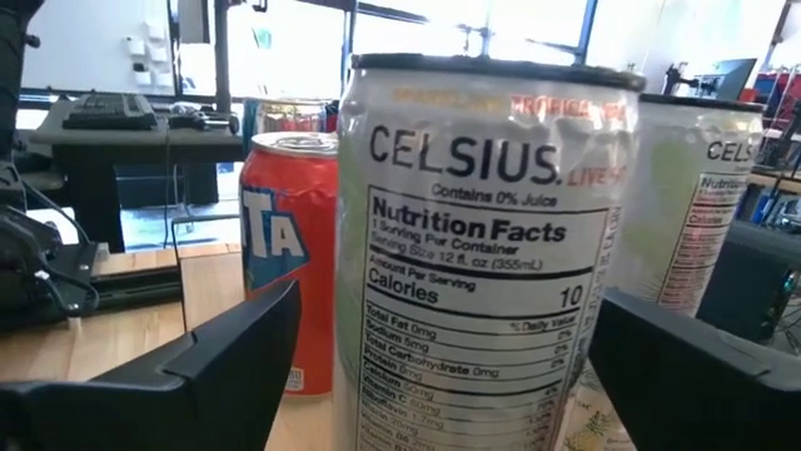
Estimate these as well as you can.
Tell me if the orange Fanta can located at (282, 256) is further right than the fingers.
No
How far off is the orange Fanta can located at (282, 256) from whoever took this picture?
About 17.0 cm
